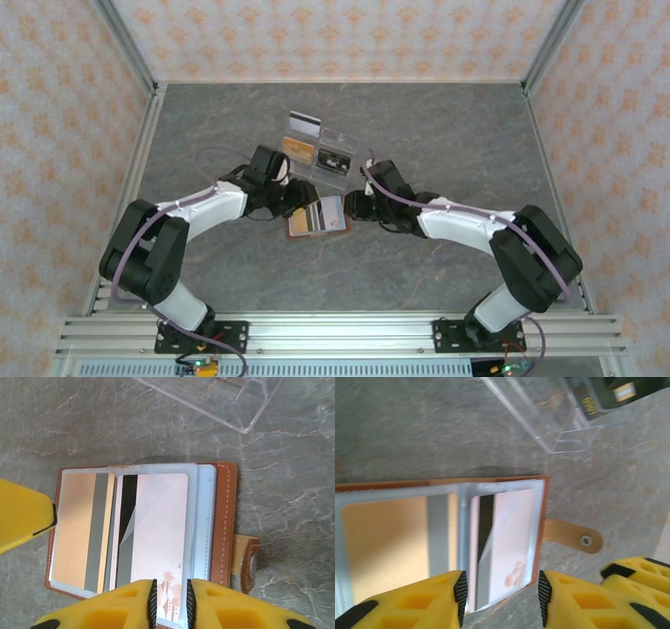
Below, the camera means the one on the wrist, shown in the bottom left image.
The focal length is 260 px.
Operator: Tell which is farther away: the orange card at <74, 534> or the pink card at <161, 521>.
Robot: Given the orange card at <74, 534> and the pink card at <161, 521>, the farther one from the lens is the orange card.
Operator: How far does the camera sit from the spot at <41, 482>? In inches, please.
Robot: Seen from the camera, the spot at <41, 482> lies at a depth of 9.9 in.
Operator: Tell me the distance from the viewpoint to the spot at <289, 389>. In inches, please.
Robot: The spot at <289, 389> has a depth from the camera of 5.5 in.
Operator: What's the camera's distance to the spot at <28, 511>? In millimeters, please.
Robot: The distance from the camera to the spot at <28, 511> is 122 mm.
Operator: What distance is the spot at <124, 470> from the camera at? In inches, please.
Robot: The camera is separated from the spot at <124, 470> by 7.3 in.
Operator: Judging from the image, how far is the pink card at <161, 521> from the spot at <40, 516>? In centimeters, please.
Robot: Taking depth into account, the pink card at <161, 521> and the spot at <40, 516> are 6.8 cm apart.
